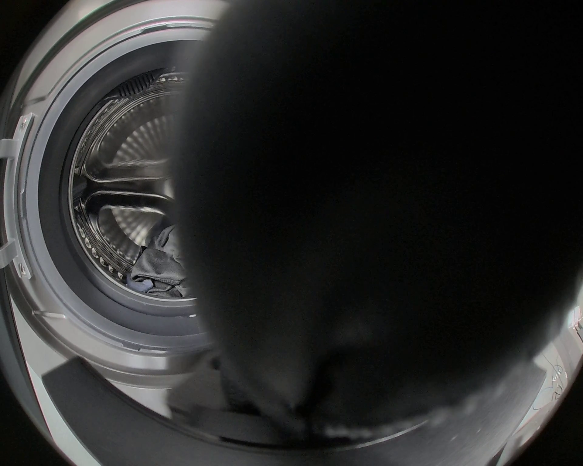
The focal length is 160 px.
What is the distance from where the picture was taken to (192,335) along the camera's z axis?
5.69 inches

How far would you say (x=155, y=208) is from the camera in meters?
0.298

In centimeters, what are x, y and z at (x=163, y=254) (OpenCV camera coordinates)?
(-22.2, 3.8, 22.8)

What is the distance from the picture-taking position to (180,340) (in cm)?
13.1

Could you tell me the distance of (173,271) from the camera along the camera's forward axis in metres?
0.205

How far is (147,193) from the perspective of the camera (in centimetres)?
27.2

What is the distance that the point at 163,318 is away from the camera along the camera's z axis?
141 millimetres

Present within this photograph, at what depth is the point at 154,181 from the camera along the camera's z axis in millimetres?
275

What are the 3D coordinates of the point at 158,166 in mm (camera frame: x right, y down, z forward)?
(-295, -147, 270)

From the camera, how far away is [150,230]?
0.994 feet

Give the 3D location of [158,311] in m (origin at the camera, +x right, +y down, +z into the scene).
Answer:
(-0.163, 0.098, 0.146)

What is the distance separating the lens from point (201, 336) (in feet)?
0.488
